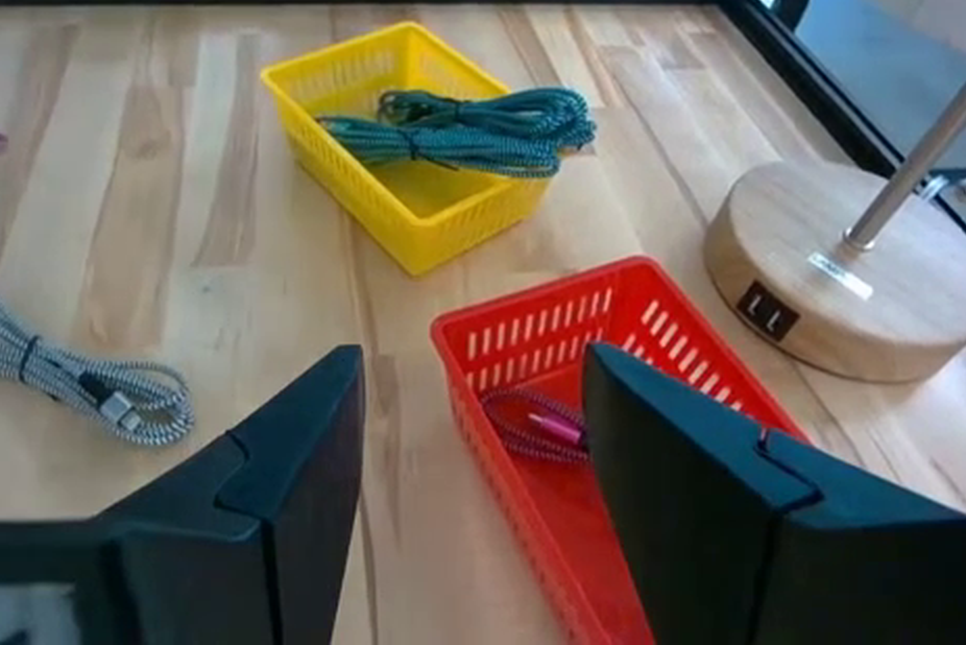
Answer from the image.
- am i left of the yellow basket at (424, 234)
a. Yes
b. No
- b
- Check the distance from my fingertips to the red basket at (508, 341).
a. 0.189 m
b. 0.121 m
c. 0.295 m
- a
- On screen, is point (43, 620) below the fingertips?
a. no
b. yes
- b
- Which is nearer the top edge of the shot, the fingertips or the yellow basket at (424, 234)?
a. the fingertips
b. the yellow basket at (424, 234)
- b
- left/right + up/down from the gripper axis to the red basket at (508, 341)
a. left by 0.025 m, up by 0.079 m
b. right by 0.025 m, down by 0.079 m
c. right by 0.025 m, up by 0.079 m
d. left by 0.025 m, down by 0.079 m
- b
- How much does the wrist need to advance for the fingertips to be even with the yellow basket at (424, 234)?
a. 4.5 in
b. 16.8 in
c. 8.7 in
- c
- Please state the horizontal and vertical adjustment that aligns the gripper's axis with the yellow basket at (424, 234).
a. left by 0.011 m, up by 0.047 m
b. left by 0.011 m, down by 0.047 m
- b
